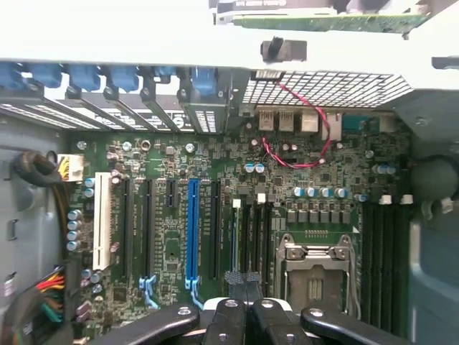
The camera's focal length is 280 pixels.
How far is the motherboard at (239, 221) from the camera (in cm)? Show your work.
Real span ~ 27.9 cm
Opposite edges: (67, 235), (364, 212)
Span in pixels = sqrt((364 - 67)**2 + (235 - 212)**2) = 298 px
Depth = focal length * real span / span in pixels = 280 * 27.9 / 298 = 26.2 cm
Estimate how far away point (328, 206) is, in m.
0.271
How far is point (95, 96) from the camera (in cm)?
16.0
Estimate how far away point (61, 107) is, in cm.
17.6
